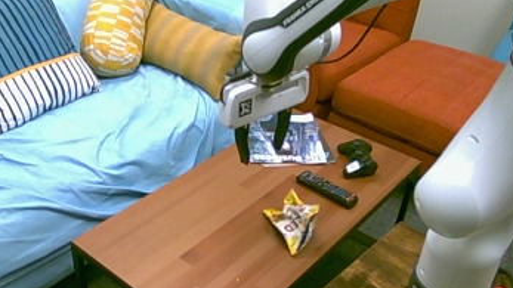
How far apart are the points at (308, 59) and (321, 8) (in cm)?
12.6
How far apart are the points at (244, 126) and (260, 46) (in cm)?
23.1
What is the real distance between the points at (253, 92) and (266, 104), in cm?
4.8
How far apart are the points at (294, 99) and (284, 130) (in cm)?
6.9
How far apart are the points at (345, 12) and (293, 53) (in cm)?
10.4
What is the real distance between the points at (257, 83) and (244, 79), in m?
0.03
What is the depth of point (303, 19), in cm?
84.1
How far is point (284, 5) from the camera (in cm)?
97.3
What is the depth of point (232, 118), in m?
1.07
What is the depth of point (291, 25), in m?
0.86
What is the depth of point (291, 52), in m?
0.88
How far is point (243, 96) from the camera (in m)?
1.06
